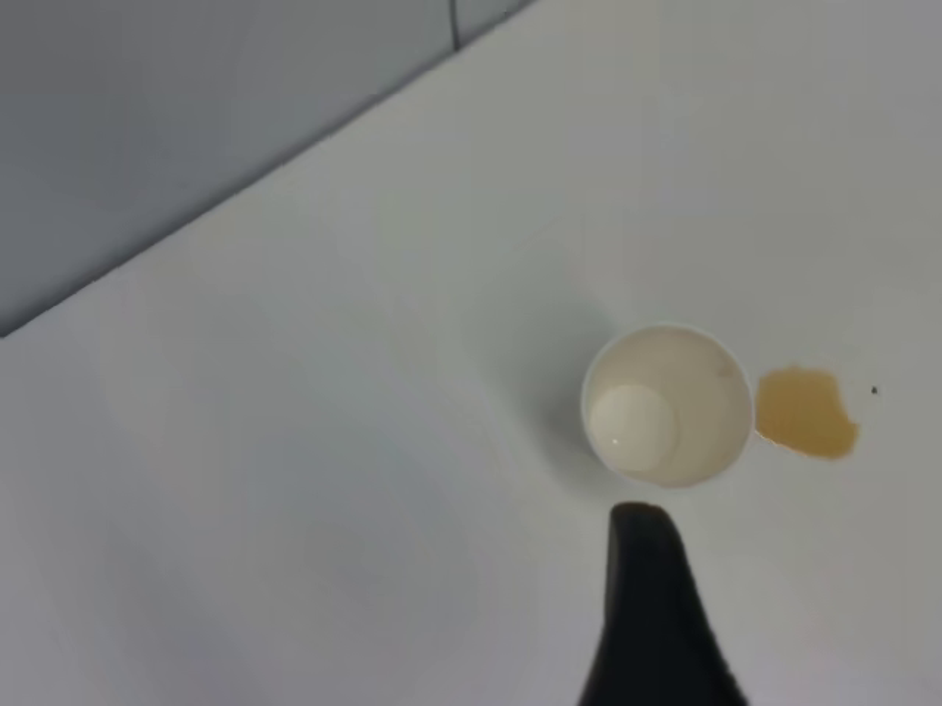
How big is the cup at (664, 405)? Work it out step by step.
Real span ≈ 10.3 cm
Edge pixels: (582, 405), (751, 405)
Span in the image = 751 − 582 = 169 px
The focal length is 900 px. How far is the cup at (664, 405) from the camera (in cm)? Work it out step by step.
Depth = focal length × real span ÷ span in the image = 900 × 10.3 ÷ 169 = 54.9 cm
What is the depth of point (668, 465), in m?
0.57
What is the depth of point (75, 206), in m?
0.54
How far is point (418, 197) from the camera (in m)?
0.61
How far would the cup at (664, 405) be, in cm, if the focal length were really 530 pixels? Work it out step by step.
Depth = focal length × real span ÷ span in the image = 530 × 10.3 ÷ 169 = 32.3 cm
